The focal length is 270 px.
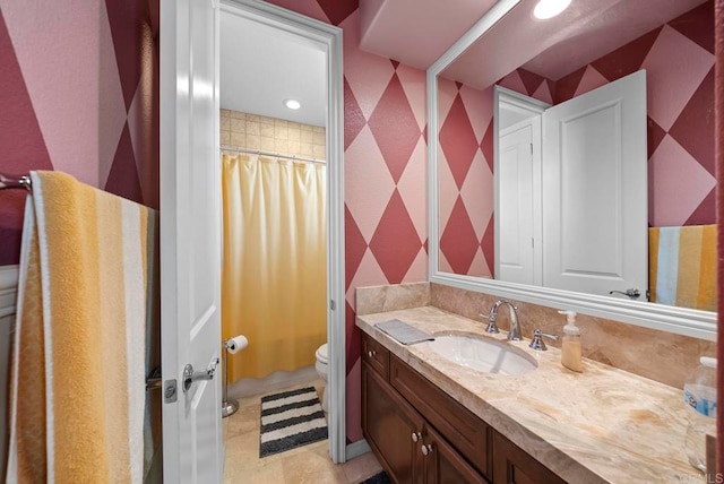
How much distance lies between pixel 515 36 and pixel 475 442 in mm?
1622

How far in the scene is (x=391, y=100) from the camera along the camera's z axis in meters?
1.59

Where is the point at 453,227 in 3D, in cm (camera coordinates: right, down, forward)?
(56, -9, 163)

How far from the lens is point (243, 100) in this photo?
7.20 feet

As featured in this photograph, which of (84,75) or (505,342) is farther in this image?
(505,342)

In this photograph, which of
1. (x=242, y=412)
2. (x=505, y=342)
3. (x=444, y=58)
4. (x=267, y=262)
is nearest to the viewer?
(x=505, y=342)

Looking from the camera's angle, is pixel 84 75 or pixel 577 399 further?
pixel 577 399

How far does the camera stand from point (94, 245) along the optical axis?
43cm

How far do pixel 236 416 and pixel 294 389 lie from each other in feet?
1.60

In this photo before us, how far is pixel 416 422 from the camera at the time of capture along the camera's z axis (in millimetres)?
998

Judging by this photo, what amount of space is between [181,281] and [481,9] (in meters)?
1.65

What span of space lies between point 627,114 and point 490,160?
608mm

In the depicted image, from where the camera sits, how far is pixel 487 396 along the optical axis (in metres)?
0.70

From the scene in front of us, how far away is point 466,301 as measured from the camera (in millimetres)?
1427

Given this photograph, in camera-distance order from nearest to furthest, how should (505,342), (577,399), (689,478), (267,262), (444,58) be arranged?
1. (689,478)
2. (577,399)
3. (505,342)
4. (444,58)
5. (267,262)

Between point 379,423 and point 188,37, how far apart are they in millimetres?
1622

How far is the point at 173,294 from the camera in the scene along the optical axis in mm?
550

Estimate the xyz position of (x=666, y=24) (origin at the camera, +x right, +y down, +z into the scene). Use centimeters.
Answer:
(87, -62, 76)

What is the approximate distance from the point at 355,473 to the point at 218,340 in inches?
40.7

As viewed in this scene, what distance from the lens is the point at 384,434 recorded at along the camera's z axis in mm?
1261

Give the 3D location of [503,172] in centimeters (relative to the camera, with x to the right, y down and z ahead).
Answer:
(71, -35, 133)

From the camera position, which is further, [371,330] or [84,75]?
[371,330]

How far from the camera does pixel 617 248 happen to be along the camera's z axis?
87 centimetres
